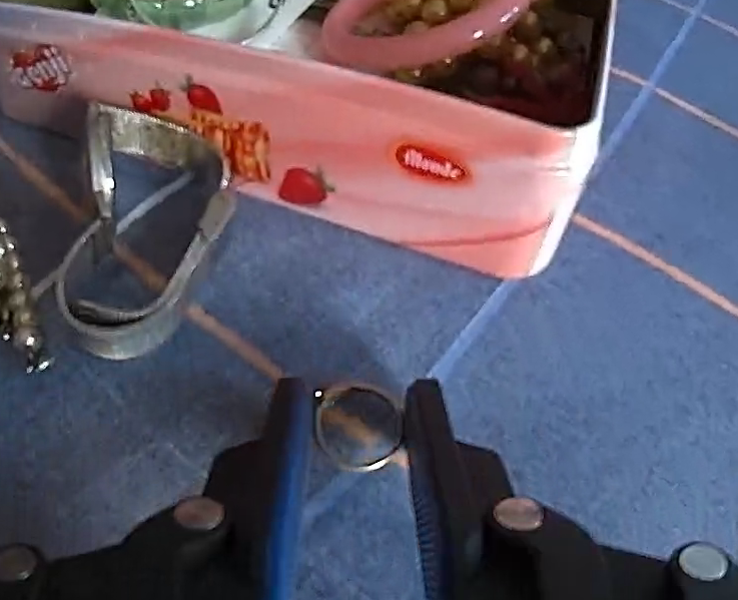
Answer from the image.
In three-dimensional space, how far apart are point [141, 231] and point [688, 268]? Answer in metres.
0.153 metres

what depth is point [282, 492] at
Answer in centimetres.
8.4 centimetres

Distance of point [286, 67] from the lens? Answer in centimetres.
12.7 centimetres

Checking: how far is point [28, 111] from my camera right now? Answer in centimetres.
17.3 centimetres

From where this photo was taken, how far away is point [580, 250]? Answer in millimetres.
162 millimetres

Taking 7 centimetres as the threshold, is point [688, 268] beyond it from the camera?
yes

